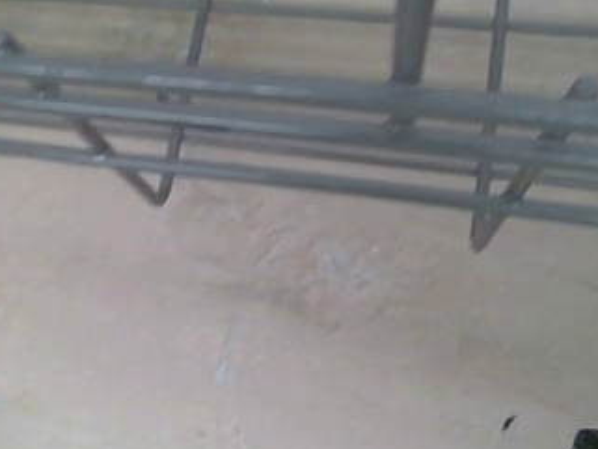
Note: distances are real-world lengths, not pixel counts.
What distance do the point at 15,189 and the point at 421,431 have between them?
19.0 cm

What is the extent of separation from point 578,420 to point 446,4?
0.166 m

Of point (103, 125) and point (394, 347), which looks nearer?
point (394, 347)

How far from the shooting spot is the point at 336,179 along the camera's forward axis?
288 mm

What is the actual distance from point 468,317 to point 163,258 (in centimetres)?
11.8

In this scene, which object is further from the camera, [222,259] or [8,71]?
[222,259]

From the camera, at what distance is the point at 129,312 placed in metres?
0.285

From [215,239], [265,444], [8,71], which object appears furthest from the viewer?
[215,239]

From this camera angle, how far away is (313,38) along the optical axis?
30.9cm

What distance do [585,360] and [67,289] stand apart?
19.5 cm

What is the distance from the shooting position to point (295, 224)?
289mm

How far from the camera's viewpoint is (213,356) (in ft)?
0.913

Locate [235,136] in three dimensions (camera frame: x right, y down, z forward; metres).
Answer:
(-0.026, -0.036, 0.300)

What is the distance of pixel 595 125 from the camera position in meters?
0.127

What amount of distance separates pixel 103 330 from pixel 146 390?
0.097ft

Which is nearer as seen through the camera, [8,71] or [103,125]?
[8,71]

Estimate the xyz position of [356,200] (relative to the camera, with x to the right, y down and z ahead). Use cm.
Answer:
(2.2, -0.9, 29.0)

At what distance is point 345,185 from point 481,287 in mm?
63

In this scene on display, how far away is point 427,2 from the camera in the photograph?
10.6 cm

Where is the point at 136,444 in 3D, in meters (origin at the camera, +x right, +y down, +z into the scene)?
(-0.061, 0.083, 0.272)

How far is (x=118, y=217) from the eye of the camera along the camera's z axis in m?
0.296

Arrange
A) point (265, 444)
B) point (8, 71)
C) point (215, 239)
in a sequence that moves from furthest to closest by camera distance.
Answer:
point (215, 239) > point (265, 444) > point (8, 71)

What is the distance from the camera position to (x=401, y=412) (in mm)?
268
